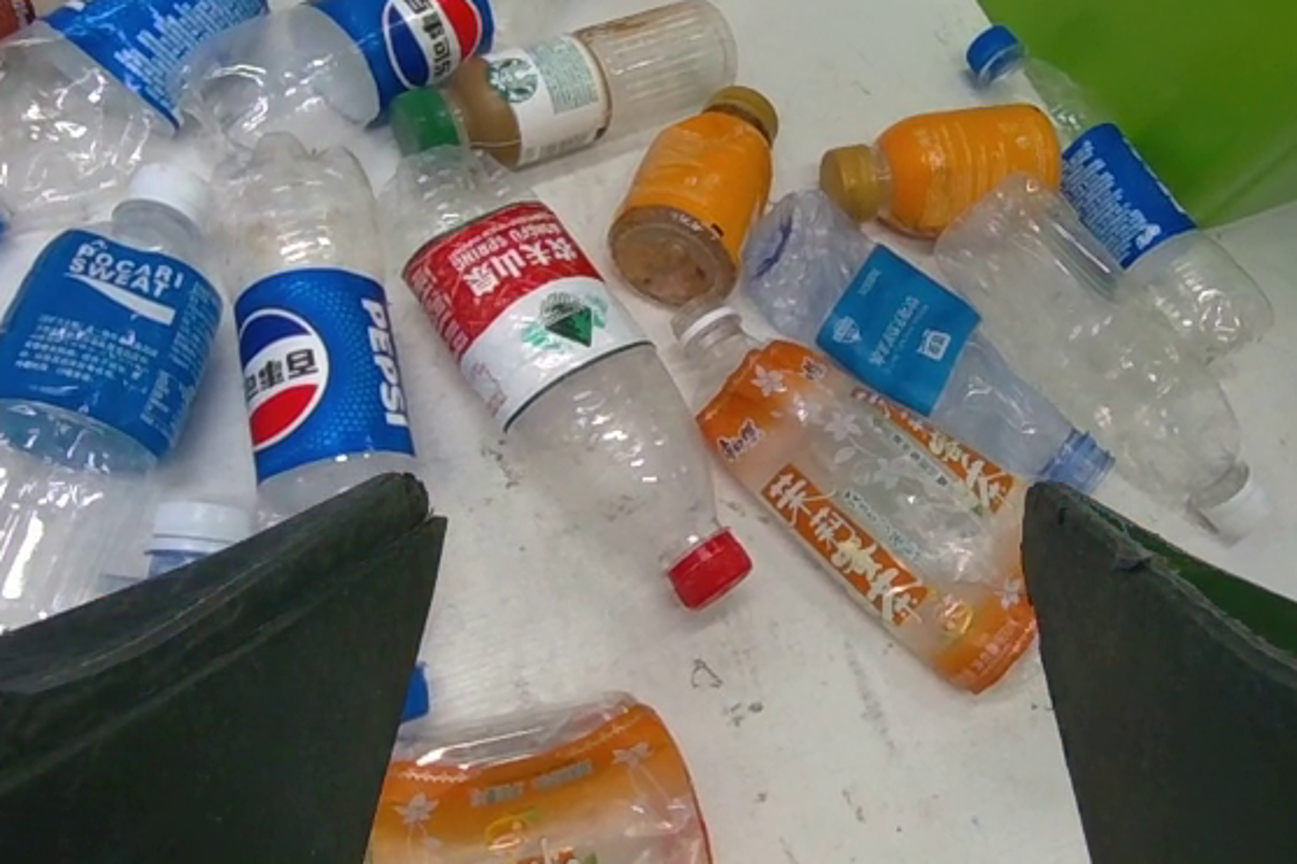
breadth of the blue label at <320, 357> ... 54 mm
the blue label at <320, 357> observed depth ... 368 mm
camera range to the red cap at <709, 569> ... 391 mm
